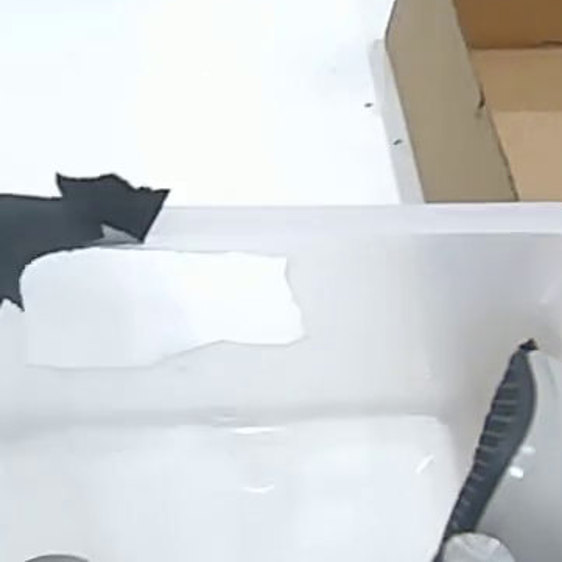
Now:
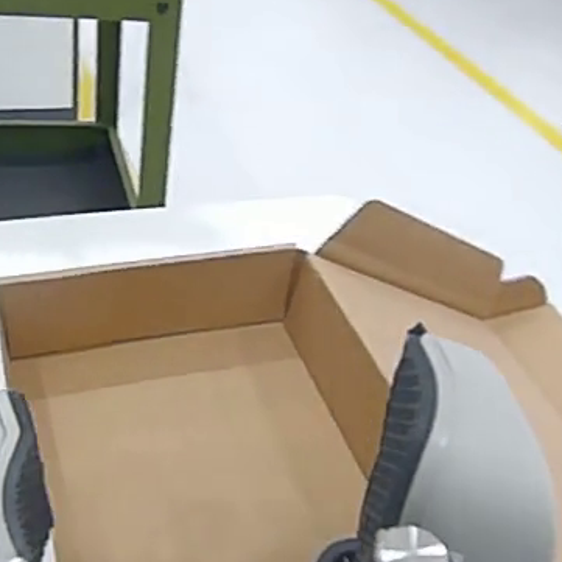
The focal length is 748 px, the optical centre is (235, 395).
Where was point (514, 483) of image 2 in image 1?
moved
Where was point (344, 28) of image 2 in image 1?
out of view
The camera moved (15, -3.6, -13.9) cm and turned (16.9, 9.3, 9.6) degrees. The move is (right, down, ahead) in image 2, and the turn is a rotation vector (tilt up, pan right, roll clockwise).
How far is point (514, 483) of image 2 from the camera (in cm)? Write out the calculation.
Match in image 1: it moved, so can't triangulate
Depth by eye ≈ 9.9 cm
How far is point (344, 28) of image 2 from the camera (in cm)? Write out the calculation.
Match in image 1: out of view, so can't triangulate
Depth by eye ≈ 278.0 cm
